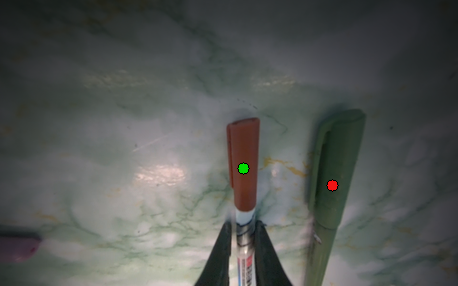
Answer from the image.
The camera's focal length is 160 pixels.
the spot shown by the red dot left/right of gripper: Right.
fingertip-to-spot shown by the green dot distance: 0.047 metres.
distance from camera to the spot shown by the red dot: 0.079 metres.
